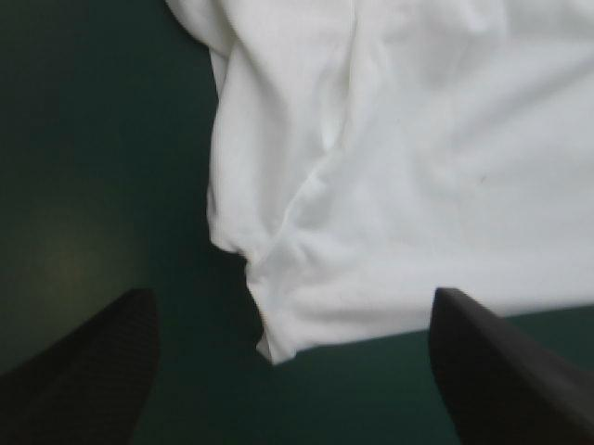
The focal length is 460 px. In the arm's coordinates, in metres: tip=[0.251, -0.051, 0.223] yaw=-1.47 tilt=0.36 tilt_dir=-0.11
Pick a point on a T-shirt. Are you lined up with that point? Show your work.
T-shirt: pixel (418, 168)
Spot straight below the gripper: (278, 256)
Error right in the image: about 0.083 m
Error up in the image: about 0.046 m
Image right, in the arm's axes = (cos(yaw), sin(yaw)) = (cos(-1.47), sin(-1.47)) = (0.101, -0.995)
Image up, in the arm's axes = (-sin(yaw), cos(yaw)) = (0.995, 0.101)
Move = error right * image right + error up * image up = 0.083 * (0.101, -0.995) + 0.046 * (0.995, 0.101) = (0.054, -0.078) m
Target = tip + move = (0.251, -0.051) + (0.054, -0.078) = (0.305, -0.129) m
Length of the move = sqrt(0.054^2 + (-0.078)^2) = 0.095 m
Lined up (within 0.02 m)? 0.095 >= 0.02, so no
